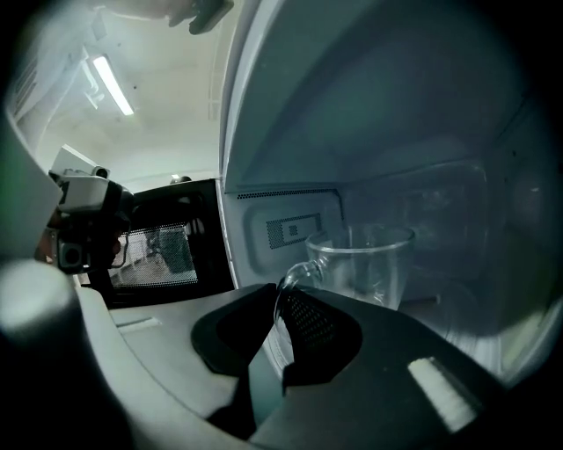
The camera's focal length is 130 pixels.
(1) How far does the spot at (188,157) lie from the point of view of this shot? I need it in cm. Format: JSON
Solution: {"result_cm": 241.7}
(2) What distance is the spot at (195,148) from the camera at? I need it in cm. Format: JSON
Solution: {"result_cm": 244.8}
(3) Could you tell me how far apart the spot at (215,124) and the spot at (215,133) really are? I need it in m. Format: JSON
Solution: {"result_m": 0.232}
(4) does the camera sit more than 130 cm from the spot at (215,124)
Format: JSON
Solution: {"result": true}
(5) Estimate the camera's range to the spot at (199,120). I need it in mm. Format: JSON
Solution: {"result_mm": 2337}
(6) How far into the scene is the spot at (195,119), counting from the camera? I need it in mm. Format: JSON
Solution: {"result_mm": 2300}
